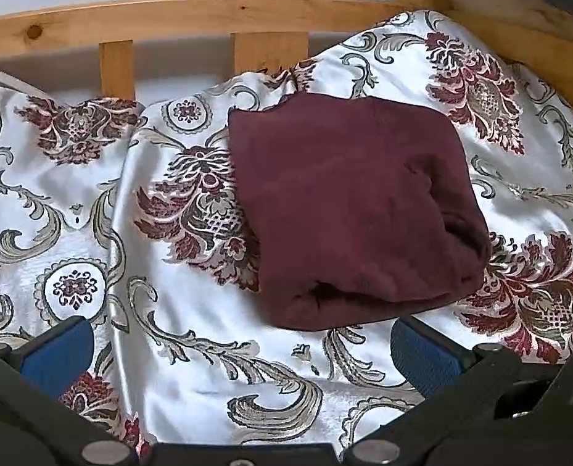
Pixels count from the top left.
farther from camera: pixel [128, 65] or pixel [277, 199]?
Pixel [128, 65].
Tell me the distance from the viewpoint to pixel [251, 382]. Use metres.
0.296 m.
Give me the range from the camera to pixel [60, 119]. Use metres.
0.506 m.
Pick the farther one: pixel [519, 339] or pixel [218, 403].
Pixel [519, 339].
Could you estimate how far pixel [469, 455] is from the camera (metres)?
0.059 m.
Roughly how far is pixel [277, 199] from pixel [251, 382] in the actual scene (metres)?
0.175 m.
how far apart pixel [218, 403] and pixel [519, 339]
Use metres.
0.230 m.
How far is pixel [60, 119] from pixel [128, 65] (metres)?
0.120 m.
